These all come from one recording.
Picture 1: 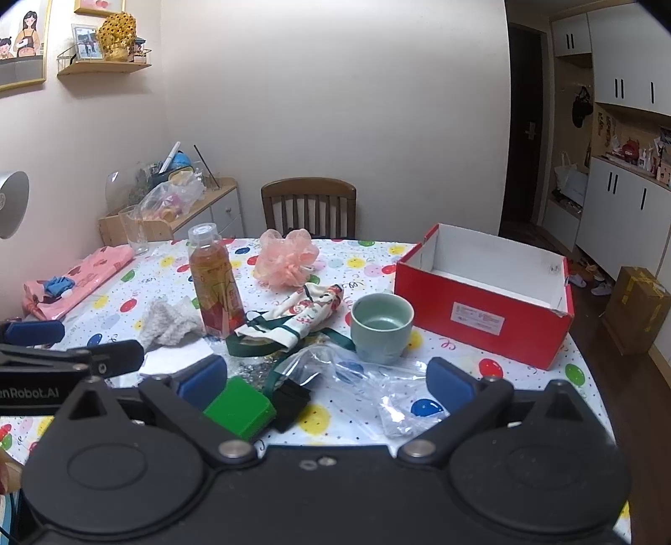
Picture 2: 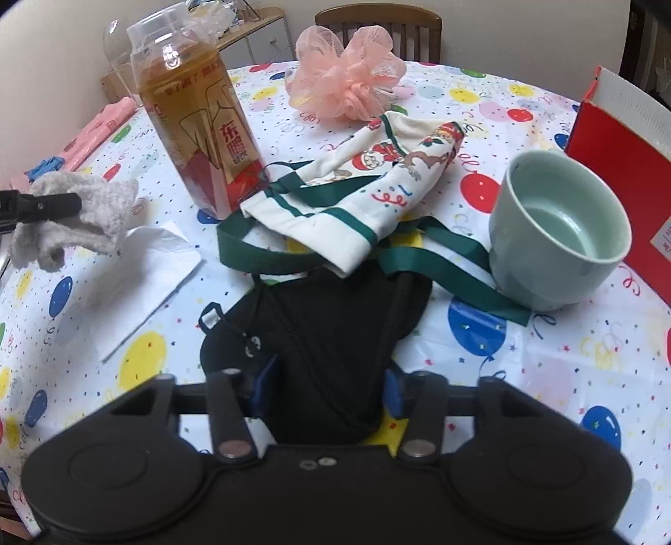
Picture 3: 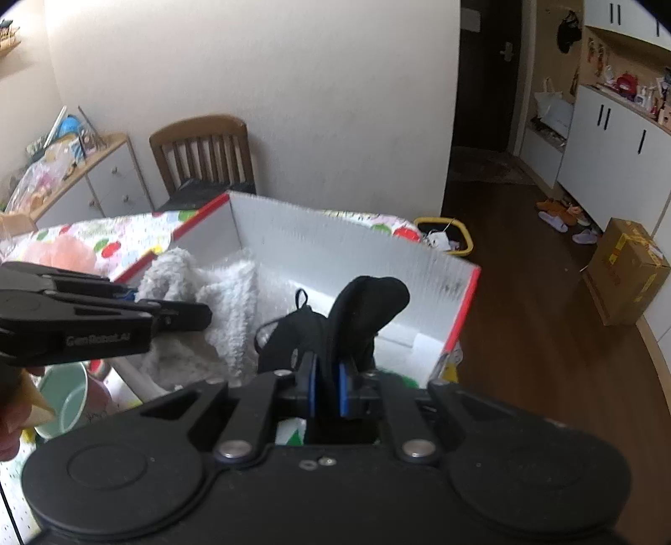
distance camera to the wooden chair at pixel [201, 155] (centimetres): 107.1
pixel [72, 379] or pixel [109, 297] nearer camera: pixel [109, 297]
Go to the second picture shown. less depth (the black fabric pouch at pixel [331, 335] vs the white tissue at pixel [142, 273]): black fabric pouch
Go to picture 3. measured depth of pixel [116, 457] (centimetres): 4.8
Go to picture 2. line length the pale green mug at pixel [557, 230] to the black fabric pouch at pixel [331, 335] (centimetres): 17.6
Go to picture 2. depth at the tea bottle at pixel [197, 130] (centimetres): 18.2
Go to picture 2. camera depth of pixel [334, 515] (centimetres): 4.4
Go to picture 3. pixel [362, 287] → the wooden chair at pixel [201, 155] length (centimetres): 115.5
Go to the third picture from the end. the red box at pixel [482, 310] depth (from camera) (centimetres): 40.4
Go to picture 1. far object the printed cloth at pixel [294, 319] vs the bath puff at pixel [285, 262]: bath puff
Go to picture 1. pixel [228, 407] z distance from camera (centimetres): 33.2
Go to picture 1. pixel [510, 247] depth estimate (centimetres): 52.6
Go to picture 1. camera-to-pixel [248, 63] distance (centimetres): 109.8
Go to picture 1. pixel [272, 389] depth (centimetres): 36.2
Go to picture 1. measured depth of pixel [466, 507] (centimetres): 4.3
